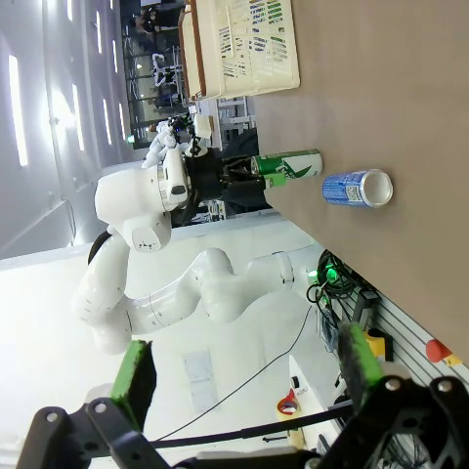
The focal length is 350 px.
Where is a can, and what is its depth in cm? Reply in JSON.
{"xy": [368, 188], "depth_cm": 46.4}
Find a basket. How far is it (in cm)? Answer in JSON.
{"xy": [237, 43], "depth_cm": 61.7}
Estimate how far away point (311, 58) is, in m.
0.603
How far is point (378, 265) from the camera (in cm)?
52.7
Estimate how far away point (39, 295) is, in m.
1.825
